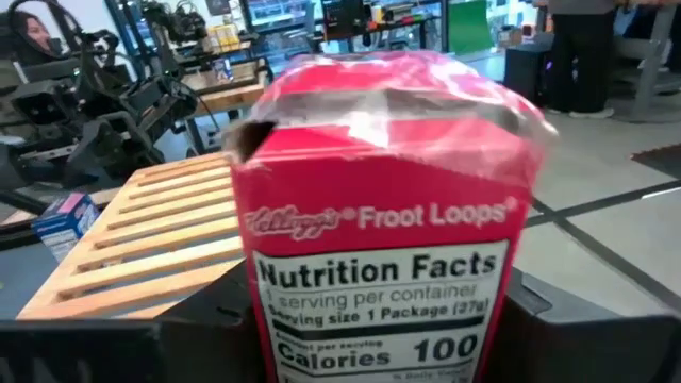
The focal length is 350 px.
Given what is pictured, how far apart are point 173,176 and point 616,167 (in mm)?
2609

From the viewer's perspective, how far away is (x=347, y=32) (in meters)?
3.88

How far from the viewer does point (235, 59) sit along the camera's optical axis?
2108 millimetres

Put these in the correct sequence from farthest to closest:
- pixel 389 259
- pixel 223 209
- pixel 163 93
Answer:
pixel 163 93 → pixel 223 209 → pixel 389 259

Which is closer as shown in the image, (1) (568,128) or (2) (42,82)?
(2) (42,82)

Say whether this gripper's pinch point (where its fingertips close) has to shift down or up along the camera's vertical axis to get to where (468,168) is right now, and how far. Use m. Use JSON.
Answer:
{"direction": "up", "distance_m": 0.022}

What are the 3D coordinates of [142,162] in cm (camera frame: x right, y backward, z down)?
(-34.3, -60.6, -4.7)

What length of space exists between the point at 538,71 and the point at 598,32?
1.790 feet

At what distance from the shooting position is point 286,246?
0.05 m

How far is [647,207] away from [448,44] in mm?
3960

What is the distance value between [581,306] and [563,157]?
2.73m

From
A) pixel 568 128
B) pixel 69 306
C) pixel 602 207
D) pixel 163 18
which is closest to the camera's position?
pixel 69 306

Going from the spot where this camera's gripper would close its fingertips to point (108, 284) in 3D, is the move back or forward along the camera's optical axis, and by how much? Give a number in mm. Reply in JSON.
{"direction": "forward", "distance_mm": 124}

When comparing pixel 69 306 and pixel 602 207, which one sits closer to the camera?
pixel 69 306

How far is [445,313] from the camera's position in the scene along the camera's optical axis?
0.202 feet

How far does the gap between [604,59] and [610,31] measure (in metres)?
0.19

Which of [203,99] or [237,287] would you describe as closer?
[237,287]

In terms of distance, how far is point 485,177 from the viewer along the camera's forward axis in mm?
52

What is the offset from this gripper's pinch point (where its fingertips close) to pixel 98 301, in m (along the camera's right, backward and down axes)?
(-0.159, -0.104, 0.051)

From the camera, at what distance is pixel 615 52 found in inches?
100.77

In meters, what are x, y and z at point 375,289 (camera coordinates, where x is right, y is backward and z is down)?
(0.006, -0.058, 0.017)

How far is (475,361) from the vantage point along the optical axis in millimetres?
68

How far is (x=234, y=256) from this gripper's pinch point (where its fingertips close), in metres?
0.15

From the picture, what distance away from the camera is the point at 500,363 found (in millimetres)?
68

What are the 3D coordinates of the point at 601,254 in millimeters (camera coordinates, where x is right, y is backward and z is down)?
(1200, -1557, 300)

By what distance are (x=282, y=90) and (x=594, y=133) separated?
3.19 metres

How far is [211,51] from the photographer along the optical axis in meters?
1.94
